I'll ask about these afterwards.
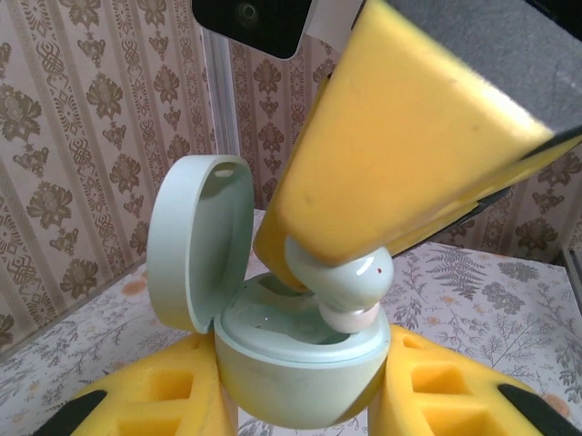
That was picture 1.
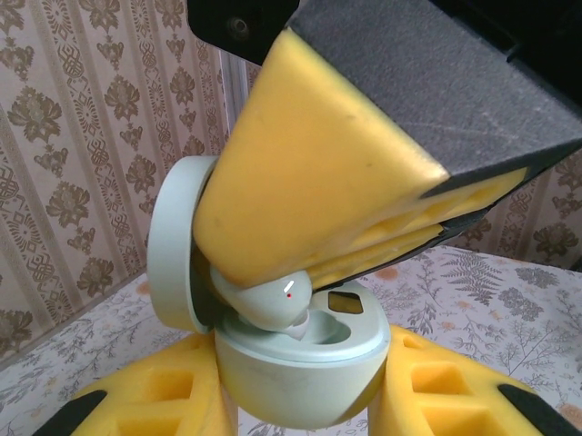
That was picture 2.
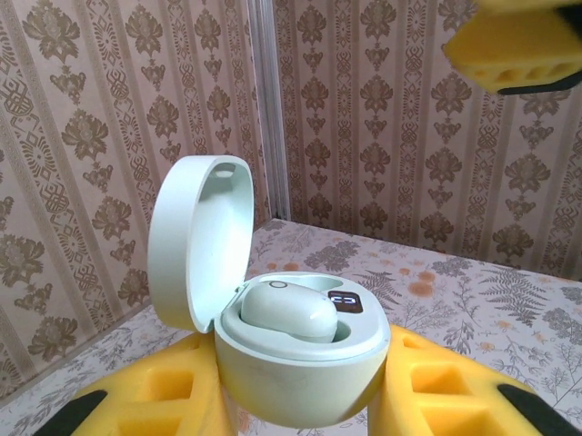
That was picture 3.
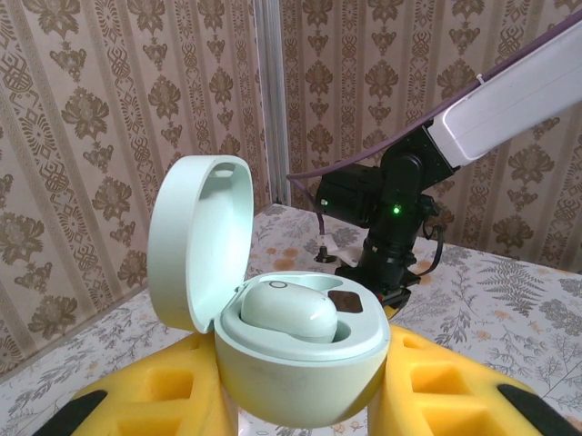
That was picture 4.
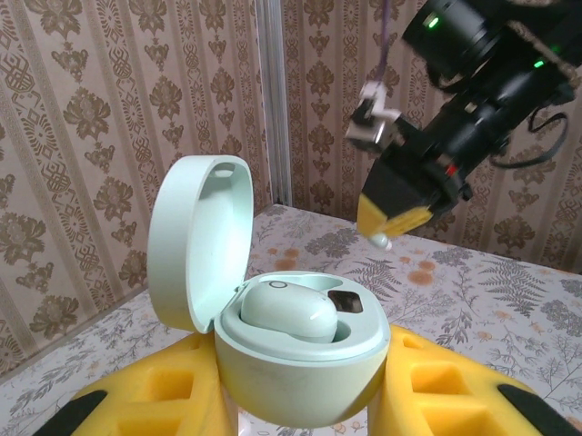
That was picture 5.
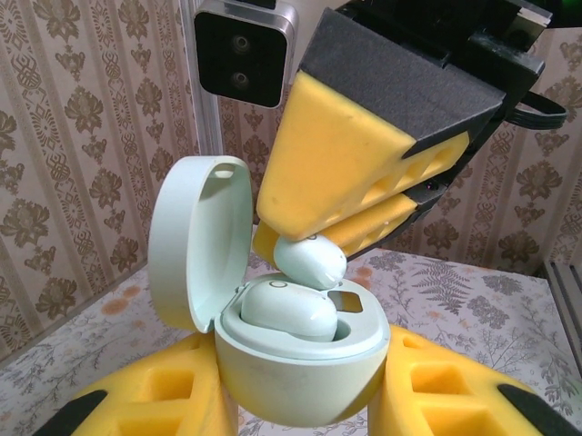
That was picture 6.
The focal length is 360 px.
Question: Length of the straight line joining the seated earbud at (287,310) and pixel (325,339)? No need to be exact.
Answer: 1 cm.

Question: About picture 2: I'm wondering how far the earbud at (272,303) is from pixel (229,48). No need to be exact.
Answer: 11 cm.

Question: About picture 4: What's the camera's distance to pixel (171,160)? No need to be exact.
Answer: 65 cm.

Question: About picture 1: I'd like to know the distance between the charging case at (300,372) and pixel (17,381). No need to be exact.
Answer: 54 cm.

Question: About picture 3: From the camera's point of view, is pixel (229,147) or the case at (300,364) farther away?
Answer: Pixel (229,147).

